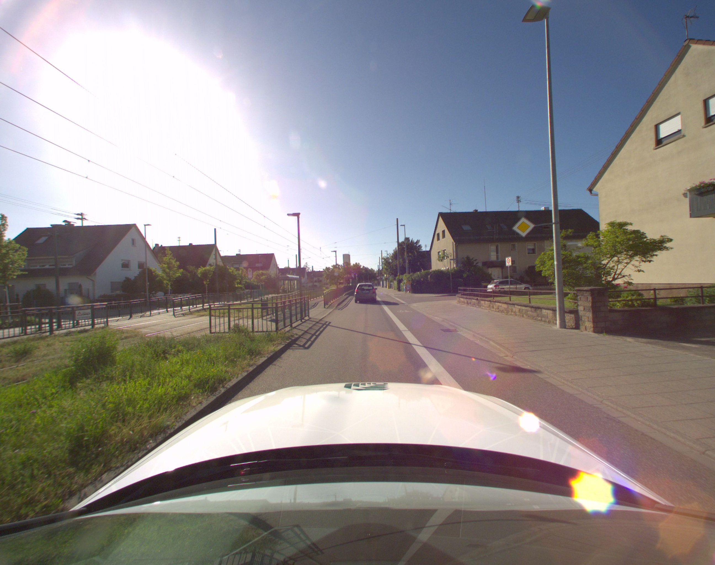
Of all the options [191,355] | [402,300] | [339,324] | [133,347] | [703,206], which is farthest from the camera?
[402,300]

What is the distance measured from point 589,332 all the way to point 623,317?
1029mm

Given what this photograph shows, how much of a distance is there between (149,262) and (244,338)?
39.0 meters

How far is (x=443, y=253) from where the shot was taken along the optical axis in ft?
119

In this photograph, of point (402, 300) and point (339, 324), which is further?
point (402, 300)

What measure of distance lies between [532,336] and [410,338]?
116 inches

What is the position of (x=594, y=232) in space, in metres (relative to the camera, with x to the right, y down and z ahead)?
(9.67, -1.97, 11.16)

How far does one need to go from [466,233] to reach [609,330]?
1120 inches

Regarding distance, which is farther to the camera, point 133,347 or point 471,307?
point 471,307

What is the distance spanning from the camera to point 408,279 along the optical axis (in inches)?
1304

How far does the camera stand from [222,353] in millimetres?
5183

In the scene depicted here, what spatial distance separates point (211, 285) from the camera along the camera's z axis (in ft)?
135

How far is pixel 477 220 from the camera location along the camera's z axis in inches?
1398

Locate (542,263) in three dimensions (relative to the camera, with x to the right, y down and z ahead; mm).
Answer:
(8912, -837, 13220)

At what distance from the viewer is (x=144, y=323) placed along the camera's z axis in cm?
1277

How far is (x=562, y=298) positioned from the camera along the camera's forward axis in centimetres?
724

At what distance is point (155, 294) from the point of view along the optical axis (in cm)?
3116

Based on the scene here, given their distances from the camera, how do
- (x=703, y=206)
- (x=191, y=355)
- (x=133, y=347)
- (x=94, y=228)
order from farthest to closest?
(x=94, y=228) > (x=703, y=206) > (x=133, y=347) > (x=191, y=355)

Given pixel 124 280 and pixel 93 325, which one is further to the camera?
pixel 124 280

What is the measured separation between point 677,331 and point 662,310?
0.59 meters

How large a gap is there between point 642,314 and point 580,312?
1.36m

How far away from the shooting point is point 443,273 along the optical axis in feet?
99.9

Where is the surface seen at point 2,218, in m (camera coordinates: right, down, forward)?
(-20.60, -3.54, 15.32)
